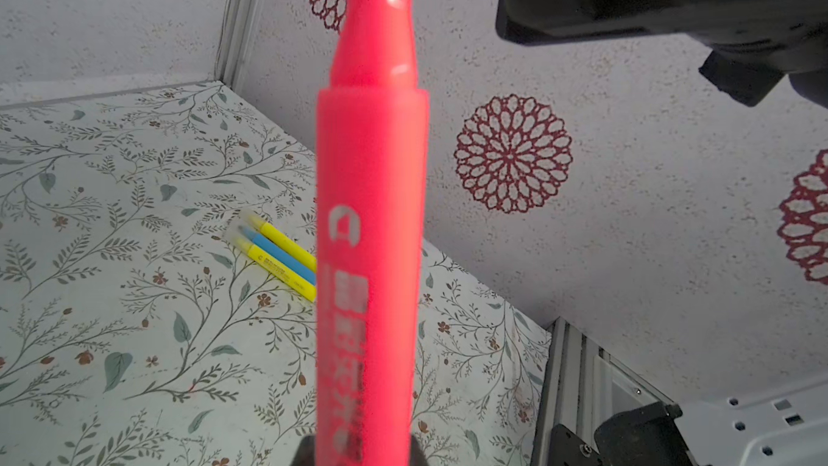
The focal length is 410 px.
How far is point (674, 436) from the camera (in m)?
0.322
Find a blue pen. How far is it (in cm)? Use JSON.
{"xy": [256, 236], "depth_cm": 49.7}
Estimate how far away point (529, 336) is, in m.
0.599
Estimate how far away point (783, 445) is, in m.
0.284
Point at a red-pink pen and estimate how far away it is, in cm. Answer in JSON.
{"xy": [374, 105], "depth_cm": 5.1}
